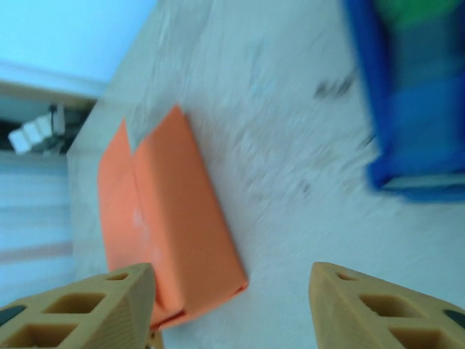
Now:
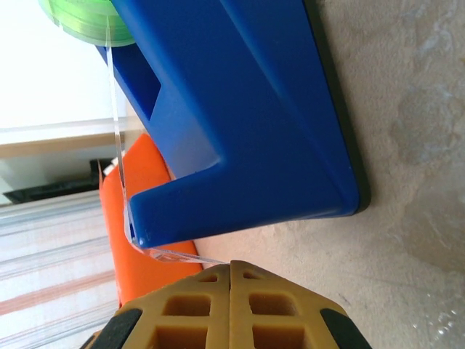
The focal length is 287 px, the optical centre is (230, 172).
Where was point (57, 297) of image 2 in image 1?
out of view
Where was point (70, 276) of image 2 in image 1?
out of view
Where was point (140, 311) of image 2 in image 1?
on the gripper
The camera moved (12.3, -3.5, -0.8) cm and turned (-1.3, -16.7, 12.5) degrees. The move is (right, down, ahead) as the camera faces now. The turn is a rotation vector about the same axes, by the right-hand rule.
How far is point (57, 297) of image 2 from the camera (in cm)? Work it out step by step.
Same point in image 1: out of view, so can't triangulate
Depth by eye ≈ 77.7 cm
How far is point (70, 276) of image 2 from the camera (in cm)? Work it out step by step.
Same point in image 1: out of view, so can't triangulate
Depth by eye ≈ 80.6 cm
